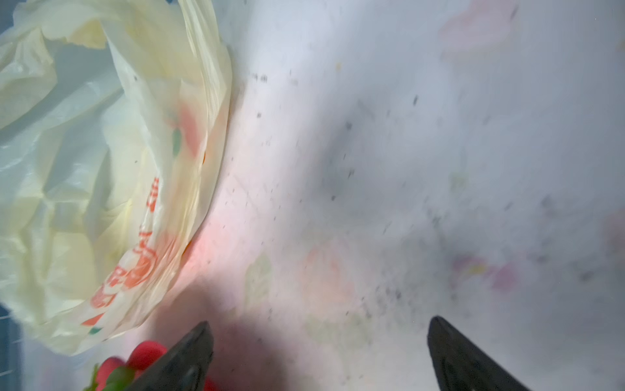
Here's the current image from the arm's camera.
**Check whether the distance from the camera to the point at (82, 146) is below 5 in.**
no

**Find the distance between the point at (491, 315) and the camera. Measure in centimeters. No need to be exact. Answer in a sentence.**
The point at (491, 315) lies at roughly 11 cm from the camera.

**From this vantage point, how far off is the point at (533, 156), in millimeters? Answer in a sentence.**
From the viewpoint of this photo, the point at (533, 156) is 109 mm away.

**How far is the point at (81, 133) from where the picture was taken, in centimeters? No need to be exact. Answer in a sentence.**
The distance between the lens and the point at (81, 133) is 29 cm.

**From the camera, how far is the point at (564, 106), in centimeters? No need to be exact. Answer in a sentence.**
In this image, the depth of the point at (564, 106) is roughly 11 cm.

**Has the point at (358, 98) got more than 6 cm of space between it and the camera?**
yes

